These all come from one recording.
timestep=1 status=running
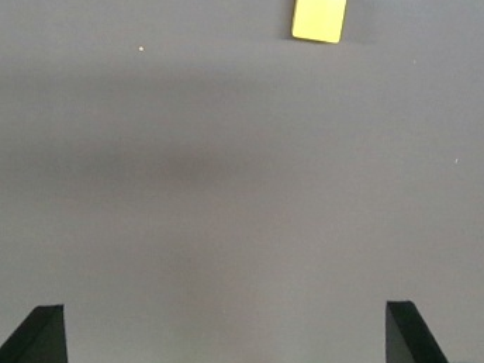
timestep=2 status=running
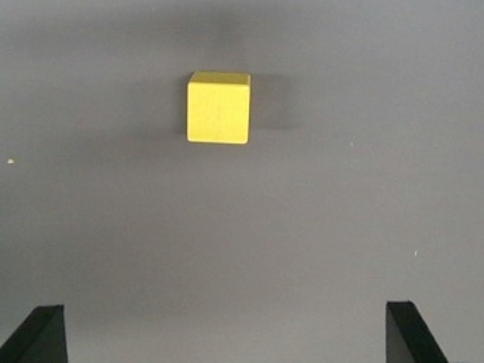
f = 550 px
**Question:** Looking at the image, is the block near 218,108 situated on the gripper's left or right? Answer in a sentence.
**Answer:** Compared with the jaws, the block near 218,108 is off to the left.

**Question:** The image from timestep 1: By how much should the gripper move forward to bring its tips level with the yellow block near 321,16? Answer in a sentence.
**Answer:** The remaining forward travel before the fingers are even with the yellow block near 321,16 is 416 mm.

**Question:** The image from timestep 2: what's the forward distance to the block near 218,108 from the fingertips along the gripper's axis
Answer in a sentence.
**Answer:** Ignoring sideways offset, the block near 218,108 is ahead of the fingertips along the tool axis by 279 mm.

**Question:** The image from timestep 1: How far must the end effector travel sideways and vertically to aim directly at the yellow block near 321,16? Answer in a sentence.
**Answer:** The lateral and vertical move bringing the gripper in line with the yellow block near 321,16 is 76 mm to the right and 114 mm up.

